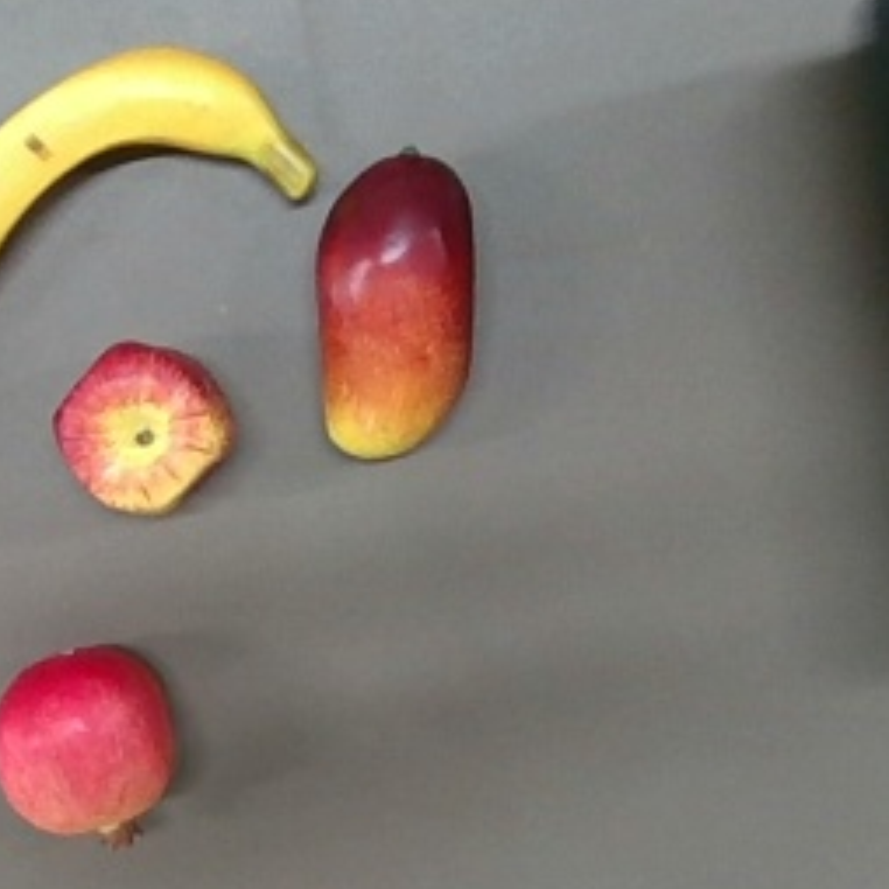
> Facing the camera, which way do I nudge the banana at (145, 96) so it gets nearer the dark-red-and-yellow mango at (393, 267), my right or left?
left
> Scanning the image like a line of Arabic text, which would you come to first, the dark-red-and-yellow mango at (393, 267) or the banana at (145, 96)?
the dark-red-and-yellow mango
